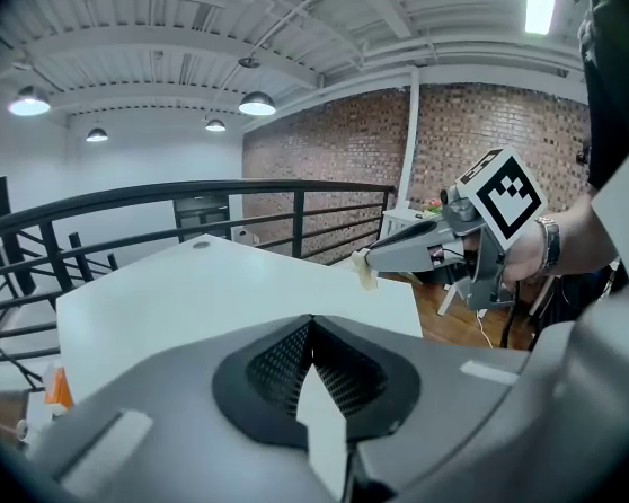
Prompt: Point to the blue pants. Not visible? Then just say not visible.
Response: not visible

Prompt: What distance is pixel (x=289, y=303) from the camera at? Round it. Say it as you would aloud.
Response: thirty-seven centimetres

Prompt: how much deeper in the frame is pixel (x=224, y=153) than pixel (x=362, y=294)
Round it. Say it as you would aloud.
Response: four hundred four centimetres

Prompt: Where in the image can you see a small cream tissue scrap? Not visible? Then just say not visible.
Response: (x=366, y=274)

